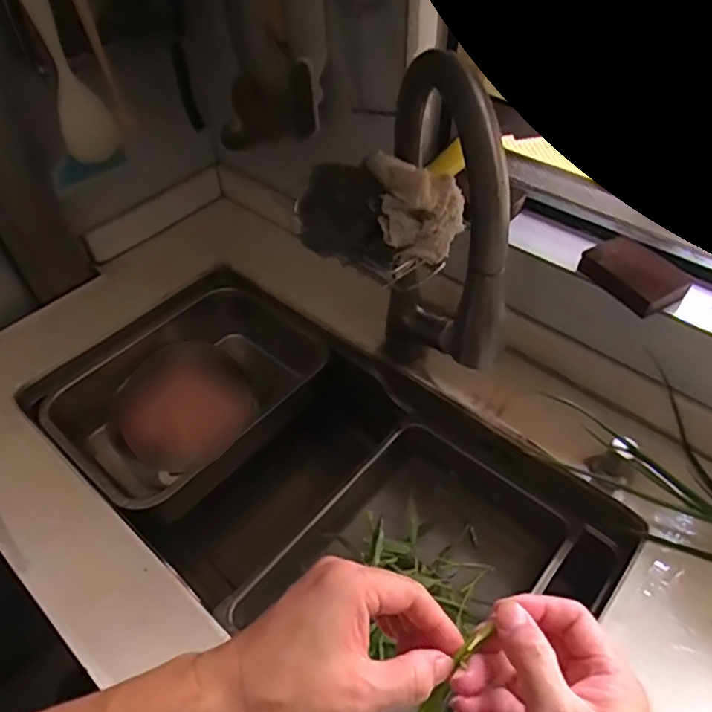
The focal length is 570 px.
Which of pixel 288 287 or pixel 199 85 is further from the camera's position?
pixel 288 287

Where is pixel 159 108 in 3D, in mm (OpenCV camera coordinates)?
(-274, -344, 790)

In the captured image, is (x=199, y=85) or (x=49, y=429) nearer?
(x=49, y=429)

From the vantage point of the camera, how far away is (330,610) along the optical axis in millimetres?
289

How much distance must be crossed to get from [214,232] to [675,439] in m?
0.723

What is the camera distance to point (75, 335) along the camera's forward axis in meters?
0.817

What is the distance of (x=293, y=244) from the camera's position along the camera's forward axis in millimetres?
928

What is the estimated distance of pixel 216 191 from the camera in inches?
39.10

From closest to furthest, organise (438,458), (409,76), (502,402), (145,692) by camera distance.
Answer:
(145,692) < (409,76) < (502,402) < (438,458)

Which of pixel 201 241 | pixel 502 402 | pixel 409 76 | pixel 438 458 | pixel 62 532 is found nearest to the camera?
pixel 409 76

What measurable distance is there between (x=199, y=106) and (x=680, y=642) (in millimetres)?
890

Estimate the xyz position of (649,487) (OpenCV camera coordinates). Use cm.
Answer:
(31.4, 14.1, 60.4)

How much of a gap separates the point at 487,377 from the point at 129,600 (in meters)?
0.472

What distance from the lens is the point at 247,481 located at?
2.624 feet

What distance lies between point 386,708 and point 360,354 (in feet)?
1.956

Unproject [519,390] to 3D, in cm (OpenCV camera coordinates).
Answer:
(20.3, 4.3, 70.4)

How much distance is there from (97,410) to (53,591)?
302mm

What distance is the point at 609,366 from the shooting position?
2.214 feet

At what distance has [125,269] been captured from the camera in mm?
888

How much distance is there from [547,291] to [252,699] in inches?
21.58

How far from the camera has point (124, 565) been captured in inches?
22.55

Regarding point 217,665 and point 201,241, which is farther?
point 201,241

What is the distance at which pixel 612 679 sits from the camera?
28.7 centimetres
